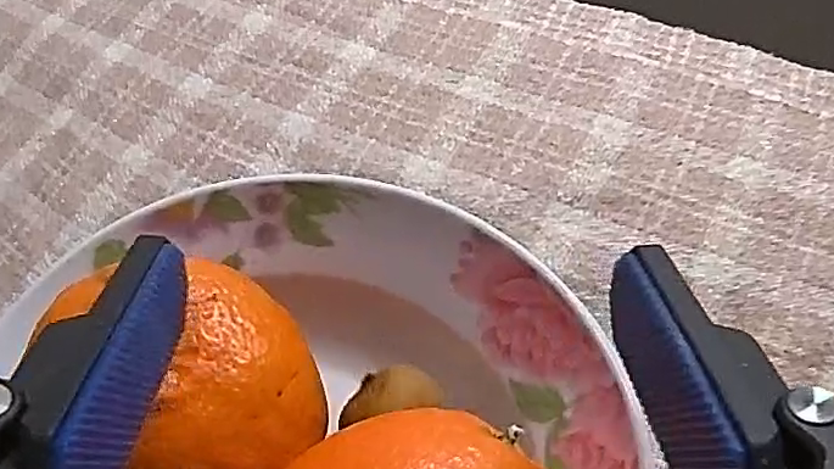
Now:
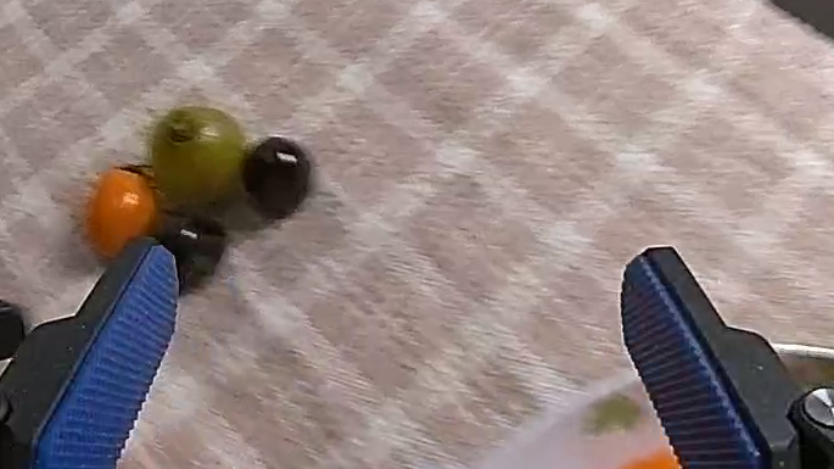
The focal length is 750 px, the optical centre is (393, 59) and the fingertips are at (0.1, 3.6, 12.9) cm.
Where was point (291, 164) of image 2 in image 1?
out of view
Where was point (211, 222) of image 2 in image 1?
out of view
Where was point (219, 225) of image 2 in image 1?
out of view
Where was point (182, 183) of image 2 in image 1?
out of view
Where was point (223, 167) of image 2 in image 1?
out of view
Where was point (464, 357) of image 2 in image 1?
[57, 260]
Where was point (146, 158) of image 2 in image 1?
out of view
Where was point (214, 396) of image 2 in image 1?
out of view
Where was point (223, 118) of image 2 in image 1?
out of view
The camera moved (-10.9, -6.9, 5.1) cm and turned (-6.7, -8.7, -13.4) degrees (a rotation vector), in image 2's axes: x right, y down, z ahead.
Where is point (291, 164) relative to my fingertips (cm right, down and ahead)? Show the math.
Match in image 1: out of view, so can't triangulate
Depth by eye: about 23.0 cm
Right of the camera = (x - centre x) * depth / focal length = (291 - 393) * 23.0 / 750 = -3.1 cm
Down from the camera = (y - centre y) * depth / focal length = (164 - 59) * 23.0 / 750 = 3.2 cm
Offset = (right, down, depth) - fingertips = (-3.1, 3.2, 23.0) - (0.1, 3.6, 12.9) = (-3.2, -0.4, 10.1) cm
Would the fingertips close on that exact spot? no
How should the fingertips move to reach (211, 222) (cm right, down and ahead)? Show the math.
Match in image 1: out of view, so can't triangulate
Depth by eye: about 22.9 cm
Right of the camera: about -5.8 cm
Down from the camera: about 5.2 cm
Offset = (right, down, depth) - fingertips = (-5.8, 5.2, 22.9) - (0.1, 3.6, 12.9) = (-5.9, 1.6, 10.0) cm
Would the fingertips close on that exact spot? no
